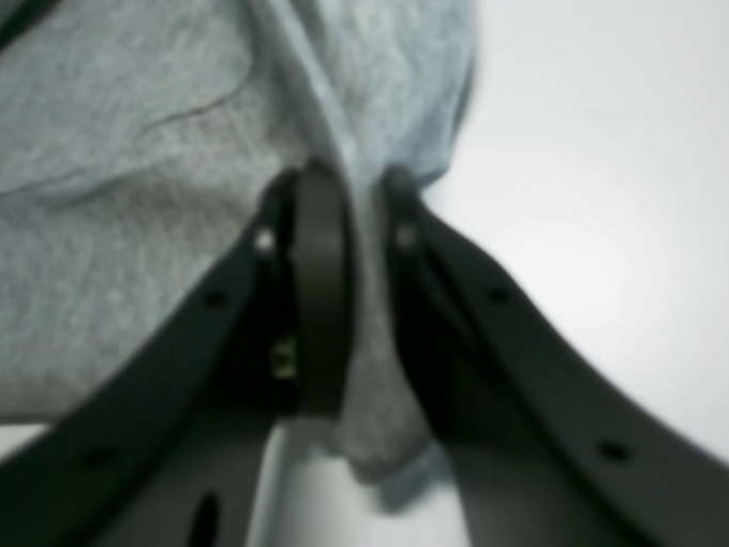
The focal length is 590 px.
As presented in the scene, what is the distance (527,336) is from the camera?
75 millimetres

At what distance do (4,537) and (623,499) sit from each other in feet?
0.173

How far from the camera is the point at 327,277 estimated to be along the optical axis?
92 millimetres

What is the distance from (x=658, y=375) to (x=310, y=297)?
7.6 cm

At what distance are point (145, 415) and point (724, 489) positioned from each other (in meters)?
0.058

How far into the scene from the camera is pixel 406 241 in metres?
0.094

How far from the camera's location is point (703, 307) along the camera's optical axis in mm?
124

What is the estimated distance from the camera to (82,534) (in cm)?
5.0

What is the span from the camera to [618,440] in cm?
6.0

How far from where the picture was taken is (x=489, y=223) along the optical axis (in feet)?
0.450

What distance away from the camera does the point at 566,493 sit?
0.058 m

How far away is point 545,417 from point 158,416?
4.1 cm

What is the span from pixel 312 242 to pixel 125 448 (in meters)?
0.043

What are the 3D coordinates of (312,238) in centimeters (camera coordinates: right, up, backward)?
(-0.8, 0.6, -9.3)

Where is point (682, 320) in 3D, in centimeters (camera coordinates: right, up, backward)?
(6.7, -1.0, -12.4)

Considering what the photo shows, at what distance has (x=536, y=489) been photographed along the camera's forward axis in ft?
0.210

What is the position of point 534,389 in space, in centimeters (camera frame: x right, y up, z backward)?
(1.9, -1.3, -6.6)
